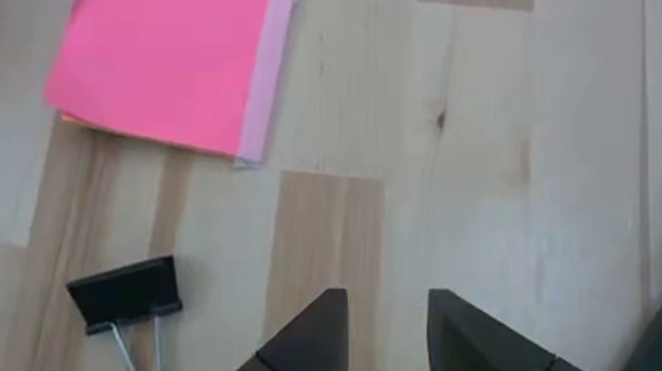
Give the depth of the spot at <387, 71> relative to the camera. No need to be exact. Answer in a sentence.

Seen from the camera, the spot at <387, 71> lies at a depth of 210 millimeters.

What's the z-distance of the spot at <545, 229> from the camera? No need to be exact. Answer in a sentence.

From the lens, the spot at <545, 229> is about 194 millimeters away.

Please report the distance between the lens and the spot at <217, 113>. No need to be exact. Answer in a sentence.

Relative to the camera, the spot at <217, 113> sits at a depth of 198 millimeters.

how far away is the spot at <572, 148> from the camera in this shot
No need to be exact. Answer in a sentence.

The spot at <572, 148> sits 201 millimeters from the camera.

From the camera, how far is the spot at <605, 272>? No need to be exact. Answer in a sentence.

Measured from the camera, the spot at <605, 272> is 189 millimeters away.

